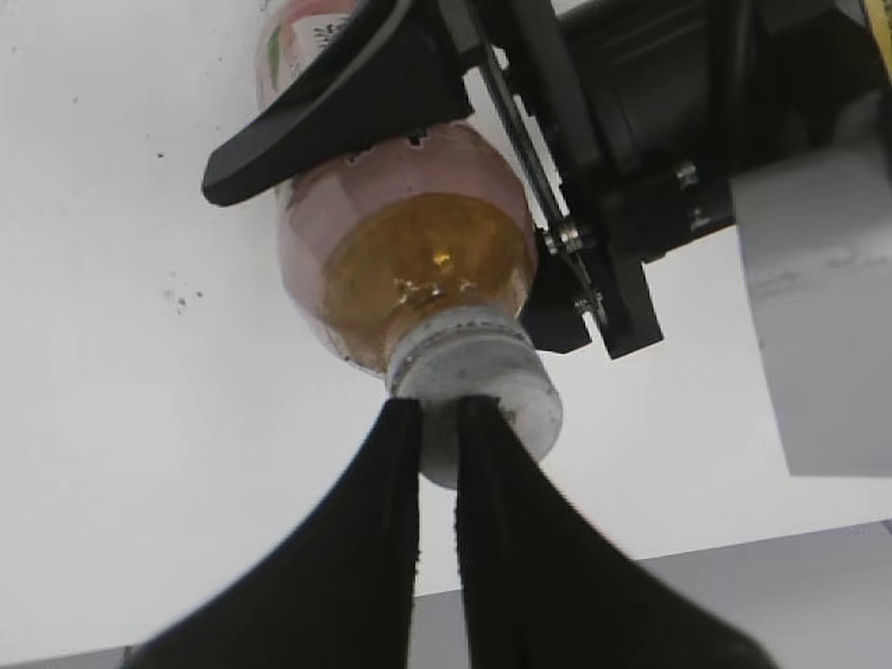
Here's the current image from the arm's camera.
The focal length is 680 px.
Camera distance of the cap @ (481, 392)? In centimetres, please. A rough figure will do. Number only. 11
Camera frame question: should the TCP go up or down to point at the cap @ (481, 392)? up
